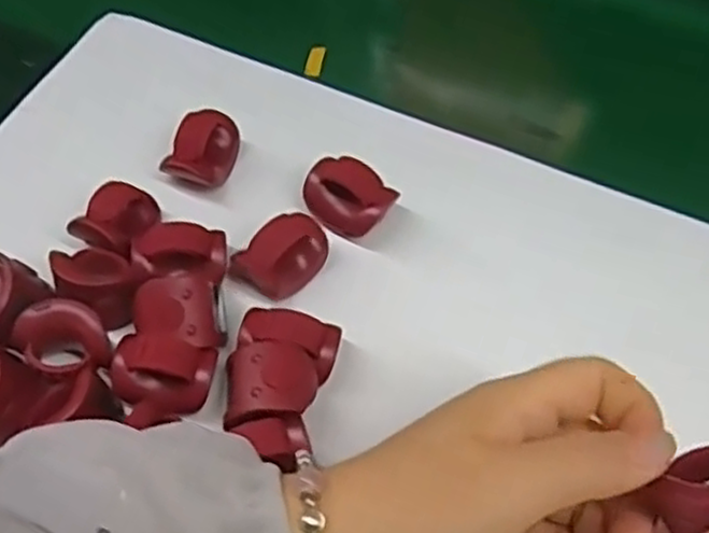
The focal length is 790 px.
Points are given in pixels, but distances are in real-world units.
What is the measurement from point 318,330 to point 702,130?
134.1cm

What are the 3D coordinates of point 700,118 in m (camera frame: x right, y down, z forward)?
(0.608, -0.257, 1.475)

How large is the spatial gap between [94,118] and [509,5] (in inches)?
47.87

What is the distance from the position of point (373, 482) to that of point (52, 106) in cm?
29.4

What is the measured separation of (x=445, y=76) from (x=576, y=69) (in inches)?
9.63

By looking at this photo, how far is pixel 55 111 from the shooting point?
1.420 ft

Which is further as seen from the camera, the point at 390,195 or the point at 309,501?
the point at 390,195

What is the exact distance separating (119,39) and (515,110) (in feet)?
4.122

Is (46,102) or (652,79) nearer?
(46,102)

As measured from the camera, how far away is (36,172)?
1.427 ft

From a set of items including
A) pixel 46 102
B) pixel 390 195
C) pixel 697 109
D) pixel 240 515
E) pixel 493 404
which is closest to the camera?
pixel 240 515

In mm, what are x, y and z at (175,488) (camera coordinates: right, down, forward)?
(-54, 67, 232)

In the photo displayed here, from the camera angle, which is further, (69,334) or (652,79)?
(652,79)

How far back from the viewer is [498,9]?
5.027 feet

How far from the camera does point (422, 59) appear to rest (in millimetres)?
1609

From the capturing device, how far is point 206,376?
1.036 feet

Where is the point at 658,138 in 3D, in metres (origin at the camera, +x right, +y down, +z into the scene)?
(0.553, -0.231, 1.519)

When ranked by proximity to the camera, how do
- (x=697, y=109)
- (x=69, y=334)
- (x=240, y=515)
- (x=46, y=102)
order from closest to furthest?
(x=240, y=515)
(x=69, y=334)
(x=46, y=102)
(x=697, y=109)

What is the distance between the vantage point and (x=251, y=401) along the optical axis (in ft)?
0.971

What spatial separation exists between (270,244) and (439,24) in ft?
4.345

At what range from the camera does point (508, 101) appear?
5.295 feet

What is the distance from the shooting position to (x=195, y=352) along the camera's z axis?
1.036 ft

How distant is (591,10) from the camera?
1477mm
